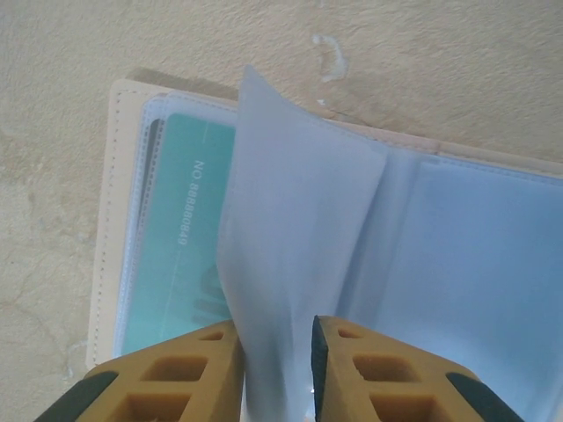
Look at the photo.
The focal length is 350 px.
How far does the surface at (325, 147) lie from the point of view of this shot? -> approx. 10.0 centimetres
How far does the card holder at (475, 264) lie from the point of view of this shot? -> approx. 10.4 centimetres
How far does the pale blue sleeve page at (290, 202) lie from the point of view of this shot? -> approx. 9.7 centimetres
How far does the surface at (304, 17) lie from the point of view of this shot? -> approx. 10.4 centimetres
